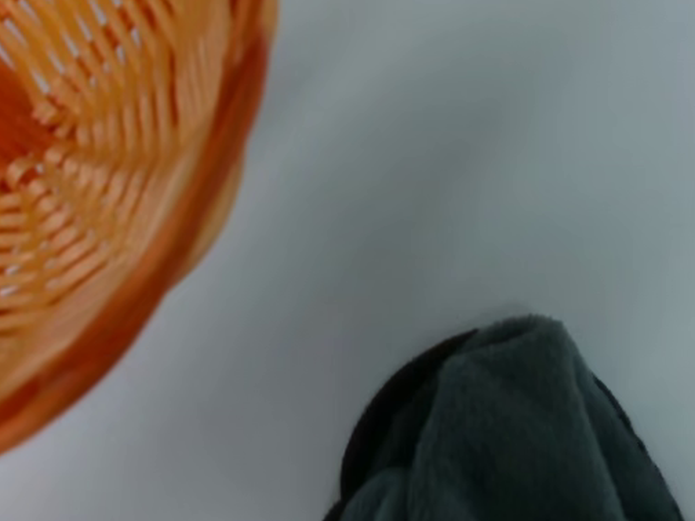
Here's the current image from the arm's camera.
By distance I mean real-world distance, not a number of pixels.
How far does point <530, 95> sit from point <675, 73>? No need to be exact. Answer in a sentence.

Measured point to point, point <675, 73> and point <530, 95> are 0.05 m apart.

What's the distance to point <675, 73> from the camera position? No need to be exact. Answer in a sentence.

The camera is separated from point <675, 73> by 0.29 m.

Distance, point <692, 403> to point <308, 21>? No need to be exact. Answer in a sentence.

Between point <692, 403> and point <308, 21>, the distance is 0.18 m.

depth from camera for point <346, 327>
No need to be exact. Answer in a sentence.

The range from the camera to point <346, 327> is 0.28 m.

